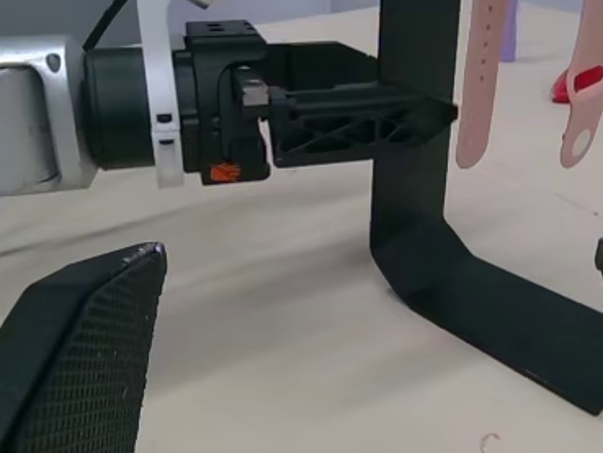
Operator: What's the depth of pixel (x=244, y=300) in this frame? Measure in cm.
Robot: 29.4
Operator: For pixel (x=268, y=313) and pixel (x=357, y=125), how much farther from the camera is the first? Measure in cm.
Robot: 4.7
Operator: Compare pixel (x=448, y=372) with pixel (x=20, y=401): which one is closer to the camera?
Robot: pixel (x=20, y=401)
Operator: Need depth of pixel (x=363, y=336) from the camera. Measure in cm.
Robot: 27.0
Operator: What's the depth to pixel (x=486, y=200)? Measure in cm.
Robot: 36.4
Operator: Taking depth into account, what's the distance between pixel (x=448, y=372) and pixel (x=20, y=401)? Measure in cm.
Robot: 21.0
